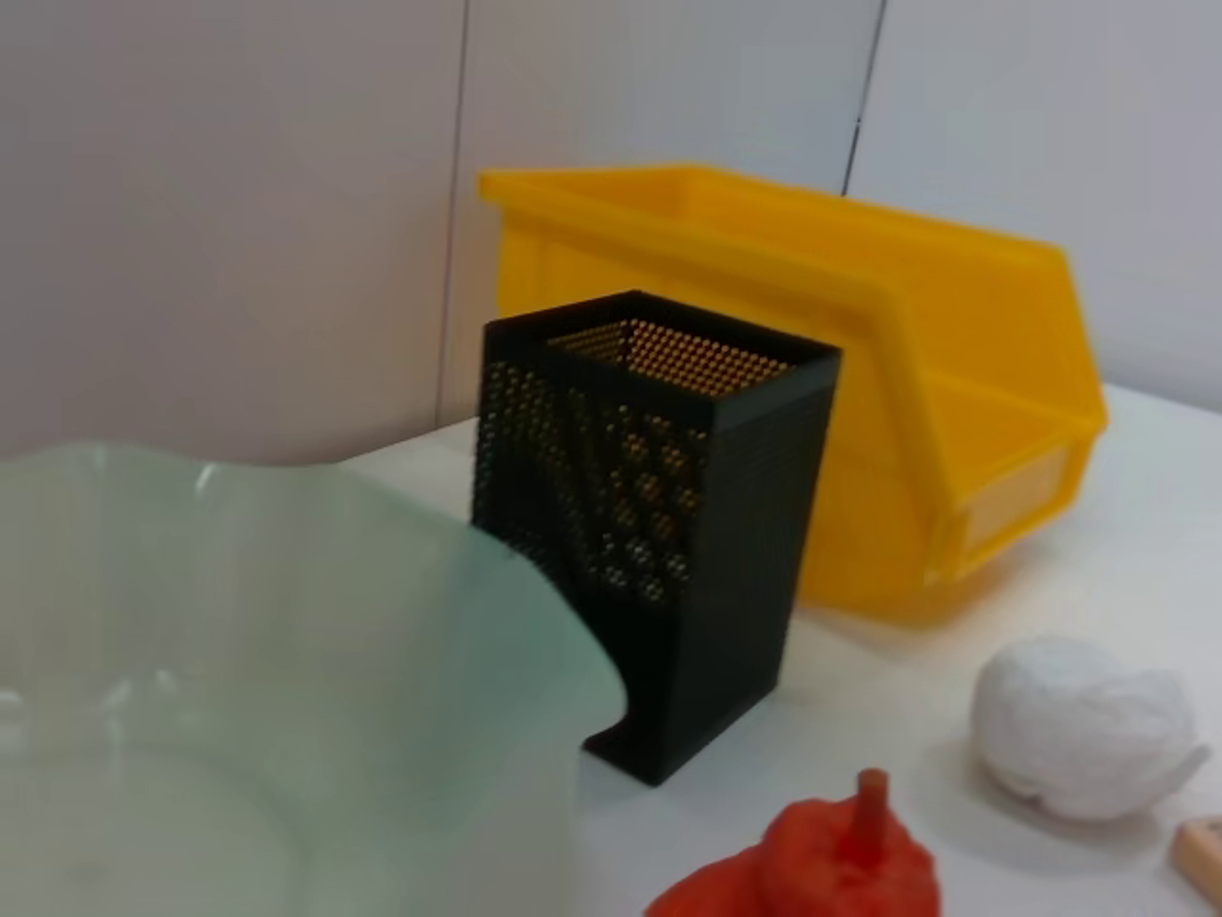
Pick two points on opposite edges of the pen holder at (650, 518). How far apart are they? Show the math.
Physical size ≈ 9.5 cm
Edges: (472, 504), (798, 569)
Size in pixels = √((798 - 472)² + (569 - 504)²) = 332 px
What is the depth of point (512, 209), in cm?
45.1
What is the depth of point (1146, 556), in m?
0.491
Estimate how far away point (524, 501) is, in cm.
30.6
